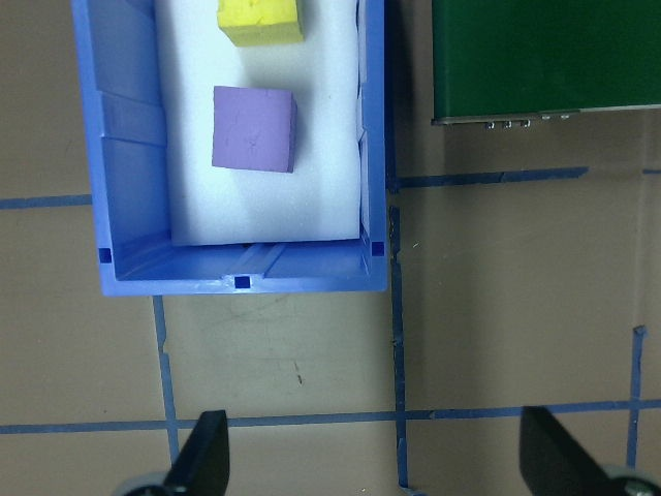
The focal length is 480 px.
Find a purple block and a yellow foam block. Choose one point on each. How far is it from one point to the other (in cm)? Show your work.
Purple block: at (253, 118), depth ≈ 36.5 cm
Yellow foam block: at (251, 23), depth ≈ 36.3 cm
Difference in the image plane ≈ 7.2 cm
Depth difference = 36.5 - 36.3 = 0.2 cm
Total distance = √(difference in the image plane² + depth difference²) = √(7.2² + 0.2²) = 7.2 cm
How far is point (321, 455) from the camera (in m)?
0.512
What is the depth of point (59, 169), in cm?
47.0
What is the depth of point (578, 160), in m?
0.449
